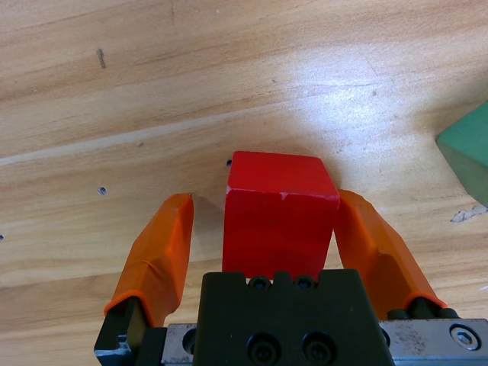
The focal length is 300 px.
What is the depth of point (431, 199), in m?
0.147
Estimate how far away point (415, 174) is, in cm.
14.1
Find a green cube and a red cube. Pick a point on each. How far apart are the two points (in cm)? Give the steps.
Green cube: at (463, 142), depth ≈ 11.9 cm
Red cube: at (282, 198), depth ≈ 10.7 cm
Gap across the image ≈ 7.7 cm
Depth gap = 11.9 − 10.7 = 1.2 cm
Total distance = √(gap across the image² + depth gap²) = √(7.7² + 1.2²) = 7.8 cm
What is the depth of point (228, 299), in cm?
6.8
